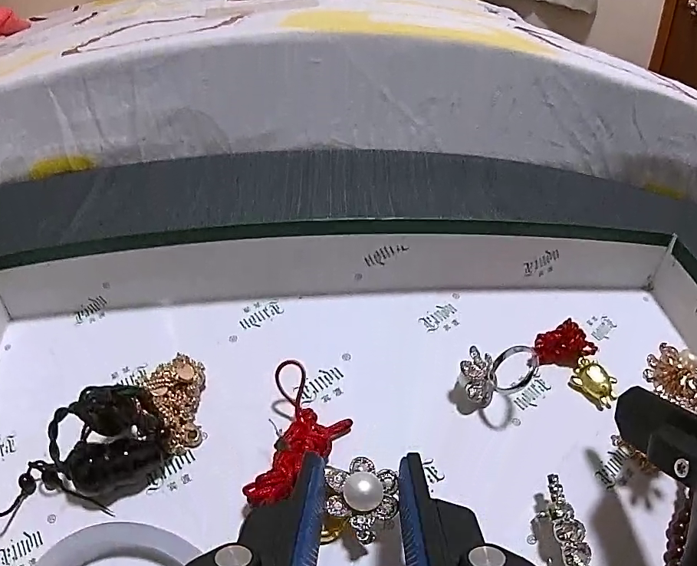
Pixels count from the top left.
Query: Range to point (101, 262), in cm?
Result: 17.4 cm
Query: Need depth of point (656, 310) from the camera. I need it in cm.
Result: 20.3 cm
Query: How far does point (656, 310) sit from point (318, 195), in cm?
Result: 21.1 cm
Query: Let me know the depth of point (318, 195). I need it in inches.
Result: 11.9 in
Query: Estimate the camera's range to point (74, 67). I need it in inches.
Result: 13.5 in
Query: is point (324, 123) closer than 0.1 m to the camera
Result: no
